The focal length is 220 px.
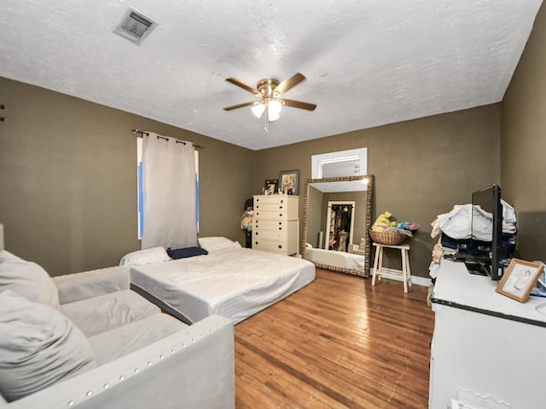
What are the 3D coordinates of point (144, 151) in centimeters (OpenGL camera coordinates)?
(-190, 78, -324)

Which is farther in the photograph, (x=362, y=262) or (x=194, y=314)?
(x=362, y=262)

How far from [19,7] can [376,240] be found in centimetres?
401

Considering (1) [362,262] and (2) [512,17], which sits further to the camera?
(1) [362,262]

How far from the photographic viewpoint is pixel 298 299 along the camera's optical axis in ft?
8.71

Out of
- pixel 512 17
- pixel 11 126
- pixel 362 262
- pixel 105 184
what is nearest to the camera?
pixel 512 17

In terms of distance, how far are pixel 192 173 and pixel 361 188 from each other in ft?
9.31

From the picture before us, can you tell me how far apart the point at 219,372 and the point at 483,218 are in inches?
85.3

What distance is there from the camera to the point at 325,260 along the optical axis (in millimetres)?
3936

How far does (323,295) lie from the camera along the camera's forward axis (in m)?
2.79

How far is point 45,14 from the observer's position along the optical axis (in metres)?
1.50

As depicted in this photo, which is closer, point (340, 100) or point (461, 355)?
point (461, 355)

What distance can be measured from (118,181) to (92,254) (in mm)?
1002

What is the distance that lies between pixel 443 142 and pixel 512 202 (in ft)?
4.05

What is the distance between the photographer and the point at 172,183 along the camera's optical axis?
3.53 meters

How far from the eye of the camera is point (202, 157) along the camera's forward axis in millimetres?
4057

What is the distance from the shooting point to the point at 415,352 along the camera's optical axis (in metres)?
1.77

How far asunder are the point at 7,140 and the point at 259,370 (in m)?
3.32

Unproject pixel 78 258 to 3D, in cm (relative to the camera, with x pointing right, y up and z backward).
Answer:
(-240, -66, -269)

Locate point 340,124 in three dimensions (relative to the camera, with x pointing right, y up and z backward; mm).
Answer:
(1034, 1255, -3506)

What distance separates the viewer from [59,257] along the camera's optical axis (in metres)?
2.57

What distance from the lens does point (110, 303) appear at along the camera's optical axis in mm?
1681

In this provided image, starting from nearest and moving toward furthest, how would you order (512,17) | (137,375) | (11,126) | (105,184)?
(137,375) → (512,17) → (11,126) → (105,184)
